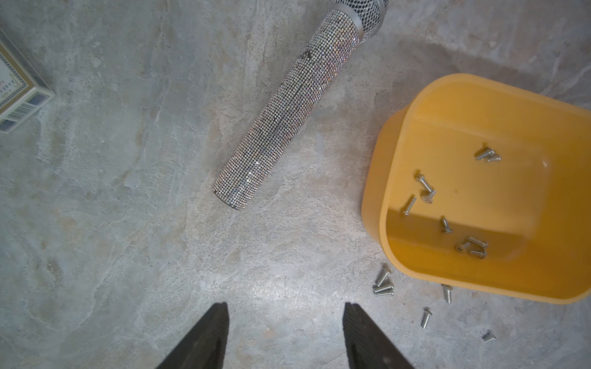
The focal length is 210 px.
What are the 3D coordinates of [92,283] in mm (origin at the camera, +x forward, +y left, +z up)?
(219, 209, -91)

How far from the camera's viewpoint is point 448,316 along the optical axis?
0.866 ft

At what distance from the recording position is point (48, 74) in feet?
0.636

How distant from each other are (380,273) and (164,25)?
1.107 feet

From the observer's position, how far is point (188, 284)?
0.752 feet

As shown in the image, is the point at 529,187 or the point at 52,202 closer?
the point at 52,202

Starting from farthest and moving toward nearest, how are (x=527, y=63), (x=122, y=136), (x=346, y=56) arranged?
(x=527, y=63) > (x=122, y=136) > (x=346, y=56)

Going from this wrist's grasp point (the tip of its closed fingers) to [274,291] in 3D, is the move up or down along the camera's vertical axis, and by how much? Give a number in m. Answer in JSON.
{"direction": "down", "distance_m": 0.057}

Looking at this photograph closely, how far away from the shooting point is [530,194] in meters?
0.250

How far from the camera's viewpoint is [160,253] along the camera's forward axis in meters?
0.223

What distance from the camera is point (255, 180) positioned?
0.630 feet

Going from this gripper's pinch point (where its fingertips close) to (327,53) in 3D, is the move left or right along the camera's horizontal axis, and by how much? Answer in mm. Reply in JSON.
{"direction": "right", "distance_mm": 33}

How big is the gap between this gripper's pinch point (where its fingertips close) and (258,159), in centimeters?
12.3

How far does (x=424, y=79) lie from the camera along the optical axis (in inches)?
8.91

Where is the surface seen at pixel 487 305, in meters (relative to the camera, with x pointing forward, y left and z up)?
(0.267, -0.258, -0.138)

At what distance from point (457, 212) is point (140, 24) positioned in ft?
1.263

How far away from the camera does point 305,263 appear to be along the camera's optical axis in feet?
0.783

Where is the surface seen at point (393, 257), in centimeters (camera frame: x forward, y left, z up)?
(17.8, -9.0, -5.3)

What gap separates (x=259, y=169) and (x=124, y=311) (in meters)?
0.211

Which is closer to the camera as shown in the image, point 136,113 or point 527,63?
point 136,113

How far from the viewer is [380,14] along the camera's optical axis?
176 millimetres

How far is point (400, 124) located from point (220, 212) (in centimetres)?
18.8

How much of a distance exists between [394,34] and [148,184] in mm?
296

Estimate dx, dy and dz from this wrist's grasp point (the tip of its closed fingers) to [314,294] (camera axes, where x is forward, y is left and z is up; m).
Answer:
(0.149, -0.030, -0.063)

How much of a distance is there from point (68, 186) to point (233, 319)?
8.46 inches

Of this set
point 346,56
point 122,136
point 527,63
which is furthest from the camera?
point 527,63
